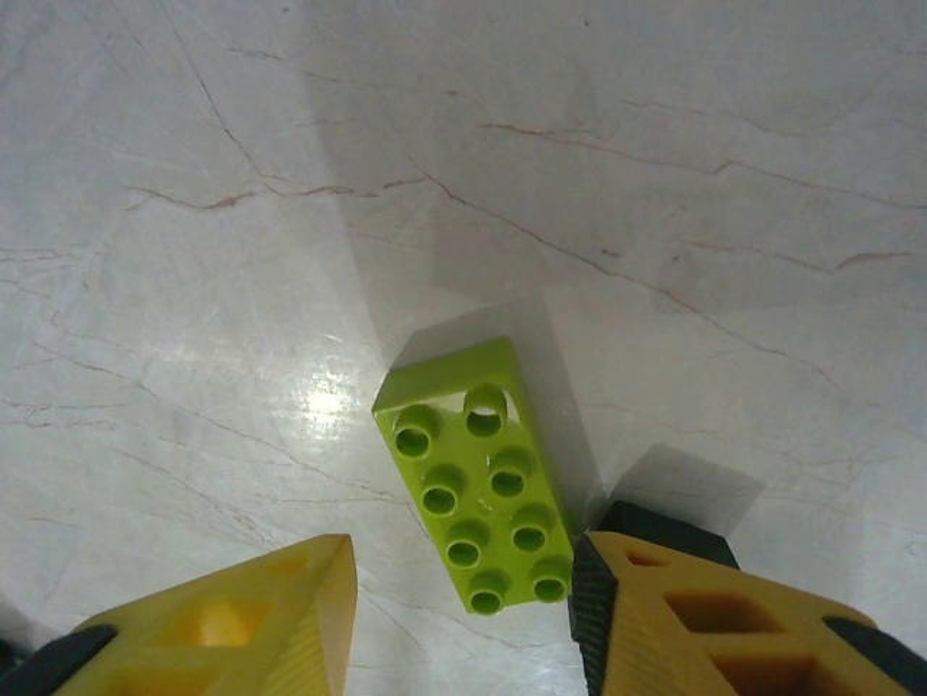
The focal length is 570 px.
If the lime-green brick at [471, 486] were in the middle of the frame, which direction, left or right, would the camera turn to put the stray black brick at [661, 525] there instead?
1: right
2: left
1: right
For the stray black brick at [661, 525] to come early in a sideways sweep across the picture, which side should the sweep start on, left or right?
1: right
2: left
1: right
